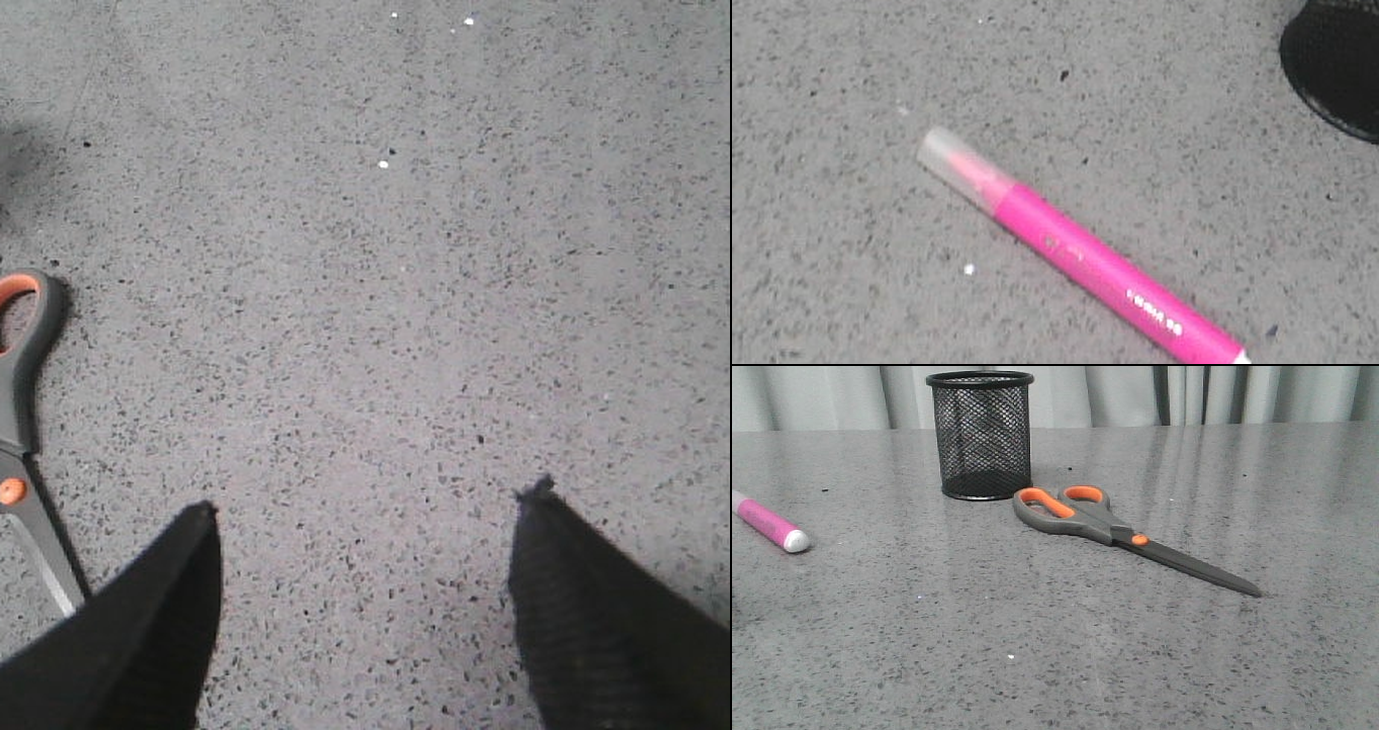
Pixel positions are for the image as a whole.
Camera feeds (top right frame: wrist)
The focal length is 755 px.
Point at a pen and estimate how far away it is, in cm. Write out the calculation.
Position in the image: (1081, 258)
Opposite edges: (1069, 278), (1097, 239)
Span in pixels = √((1097 − 1069)² + (278 − 239)²) = 48 px
Real span ≈ 1.6 cm
Depth = focal length × real span / span in pixels = 755 × 1.6 / 48 = 25.2 cm
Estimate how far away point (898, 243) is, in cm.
25.3
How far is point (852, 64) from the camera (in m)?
0.289
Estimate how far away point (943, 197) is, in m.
0.267
